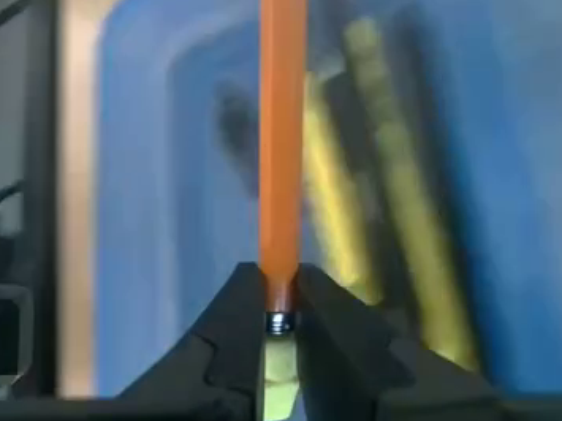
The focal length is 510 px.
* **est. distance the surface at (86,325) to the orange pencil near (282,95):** 193 millimeters
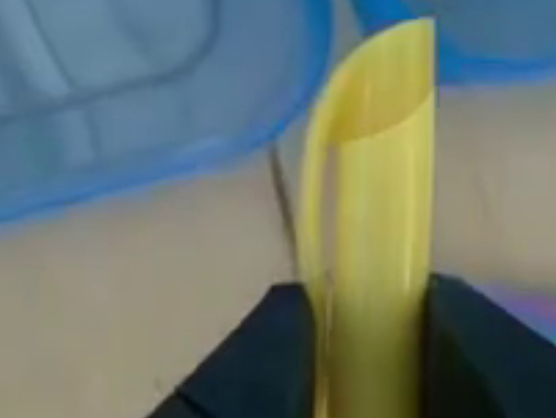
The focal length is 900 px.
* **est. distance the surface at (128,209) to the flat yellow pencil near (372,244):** 98 millimeters
